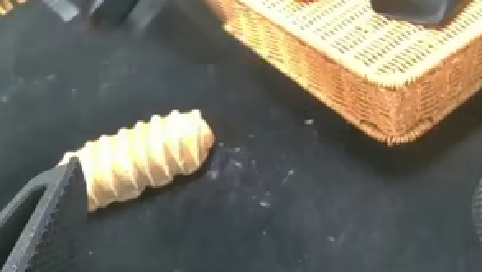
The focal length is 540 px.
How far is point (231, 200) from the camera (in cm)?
44.0
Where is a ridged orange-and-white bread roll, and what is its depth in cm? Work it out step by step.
Position in the image: (132, 160)
Edge pixels: (130, 129), (151, 186)
Size in the image = √((151 - 130)² + (186 - 129)²) = 61 px
True size ≈ 5.4 cm
Depth = focal length · true size / size in the image = 540 · 5.4 / 61 = 47.8 cm
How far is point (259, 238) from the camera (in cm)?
41.1
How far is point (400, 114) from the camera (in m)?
0.40
